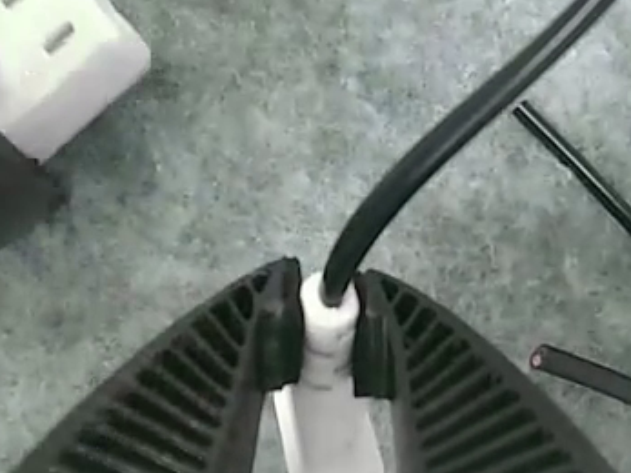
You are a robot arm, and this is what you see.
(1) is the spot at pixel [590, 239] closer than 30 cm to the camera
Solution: yes
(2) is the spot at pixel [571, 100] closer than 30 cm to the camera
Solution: yes
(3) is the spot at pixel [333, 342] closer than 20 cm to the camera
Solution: yes
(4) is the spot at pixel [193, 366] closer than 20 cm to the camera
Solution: yes
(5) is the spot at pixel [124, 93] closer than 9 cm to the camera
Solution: no
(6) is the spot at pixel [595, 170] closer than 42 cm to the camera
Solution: yes
